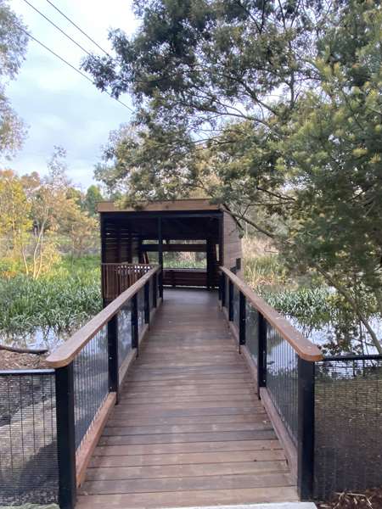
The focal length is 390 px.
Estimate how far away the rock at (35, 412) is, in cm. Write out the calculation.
Edge pixels: (10, 419), (55, 412)
Physical span ≈ 30.2 cm
Span in pixels = sqrt((55 - 10)^2 + (419 - 412)^2) = 46 px
Distance from the camera = focal length * physical span / span in pixels = 390 * 30.2 / 46 = 256.0 cm
